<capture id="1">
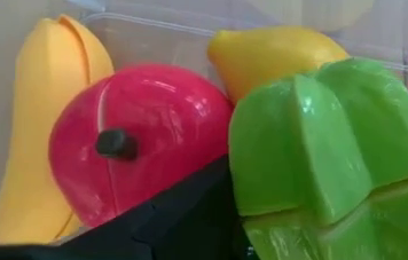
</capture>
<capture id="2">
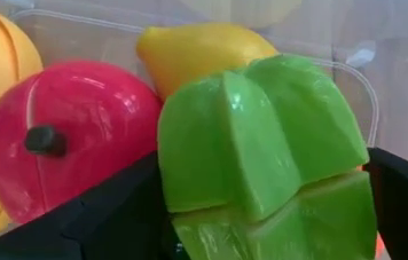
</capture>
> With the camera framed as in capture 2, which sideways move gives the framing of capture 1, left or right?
left
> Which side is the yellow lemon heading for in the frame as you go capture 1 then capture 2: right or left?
left
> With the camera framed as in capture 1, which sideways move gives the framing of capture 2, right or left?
right
